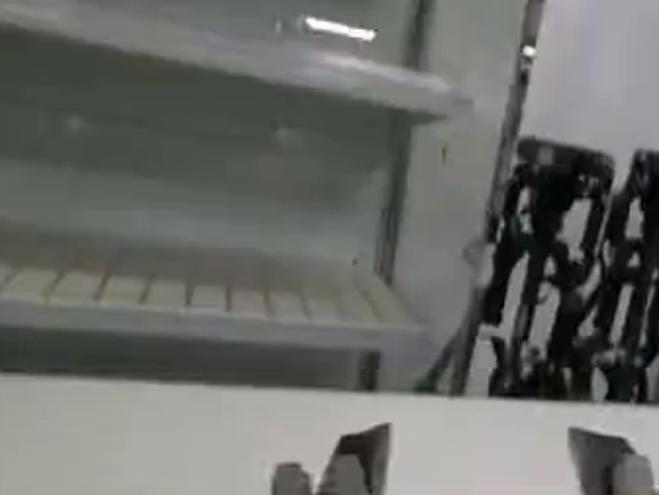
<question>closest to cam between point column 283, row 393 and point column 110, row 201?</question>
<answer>Point column 283, row 393</answer>
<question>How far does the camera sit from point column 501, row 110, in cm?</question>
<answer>85.3 cm</answer>
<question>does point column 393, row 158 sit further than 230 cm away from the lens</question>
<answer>No</answer>
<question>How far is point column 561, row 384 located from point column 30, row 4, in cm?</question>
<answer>97.9 cm</answer>
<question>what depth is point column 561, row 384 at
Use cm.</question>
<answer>113.5 cm</answer>
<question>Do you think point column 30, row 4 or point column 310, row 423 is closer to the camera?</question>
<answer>Point column 310, row 423</answer>
